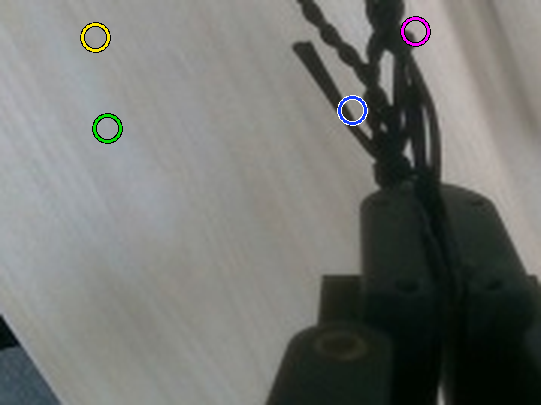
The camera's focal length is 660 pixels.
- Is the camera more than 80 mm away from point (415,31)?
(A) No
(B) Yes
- (B)
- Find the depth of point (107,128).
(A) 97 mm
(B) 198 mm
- (B)
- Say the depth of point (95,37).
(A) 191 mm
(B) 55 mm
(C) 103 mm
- (A)
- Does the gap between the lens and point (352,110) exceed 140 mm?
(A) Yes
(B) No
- (A)
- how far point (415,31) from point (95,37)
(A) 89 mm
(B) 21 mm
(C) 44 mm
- (A)
